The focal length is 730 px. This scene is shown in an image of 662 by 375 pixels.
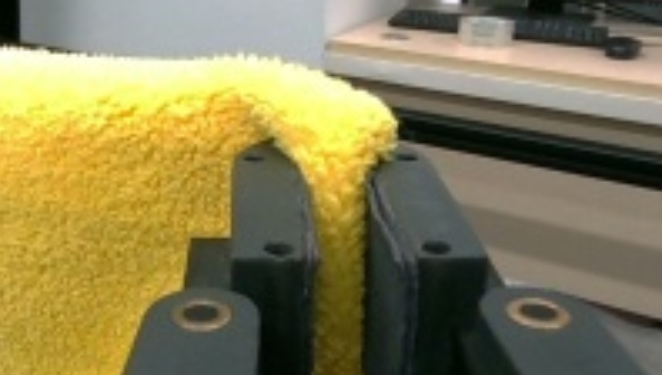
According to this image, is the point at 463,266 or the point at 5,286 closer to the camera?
the point at 463,266

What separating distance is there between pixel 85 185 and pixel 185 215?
2.0 centimetres

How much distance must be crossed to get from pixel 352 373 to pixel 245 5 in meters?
1.435

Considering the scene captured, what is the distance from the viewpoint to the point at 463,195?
4.734ft

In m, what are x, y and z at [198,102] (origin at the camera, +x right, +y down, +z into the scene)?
(-0.020, -0.013, 0.110)

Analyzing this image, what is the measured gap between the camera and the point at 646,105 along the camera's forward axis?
3.917 feet

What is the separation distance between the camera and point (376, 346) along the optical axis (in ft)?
0.283

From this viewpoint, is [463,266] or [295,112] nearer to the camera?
[463,266]

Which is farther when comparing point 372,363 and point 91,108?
point 91,108

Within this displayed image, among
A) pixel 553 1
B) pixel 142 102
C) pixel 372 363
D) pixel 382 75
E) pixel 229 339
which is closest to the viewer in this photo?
pixel 229 339

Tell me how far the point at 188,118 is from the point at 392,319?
0.049 metres

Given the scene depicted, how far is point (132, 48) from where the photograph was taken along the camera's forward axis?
1.621m

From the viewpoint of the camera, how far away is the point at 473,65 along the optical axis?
132.3 cm

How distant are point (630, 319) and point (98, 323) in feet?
6.595

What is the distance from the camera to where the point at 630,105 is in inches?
47.41

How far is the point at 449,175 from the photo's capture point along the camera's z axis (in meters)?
1.441

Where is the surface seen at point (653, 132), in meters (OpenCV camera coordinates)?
(0.511, -0.090, 1.211)

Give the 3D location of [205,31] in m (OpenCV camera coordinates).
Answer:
(-0.269, -0.332, 1.520)

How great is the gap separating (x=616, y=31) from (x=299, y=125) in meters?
1.641

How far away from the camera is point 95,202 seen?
0.119 m

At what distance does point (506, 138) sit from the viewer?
100.5 centimetres

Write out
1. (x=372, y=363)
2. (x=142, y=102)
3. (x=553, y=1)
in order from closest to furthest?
(x=372, y=363) → (x=142, y=102) → (x=553, y=1)

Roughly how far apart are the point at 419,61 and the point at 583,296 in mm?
527
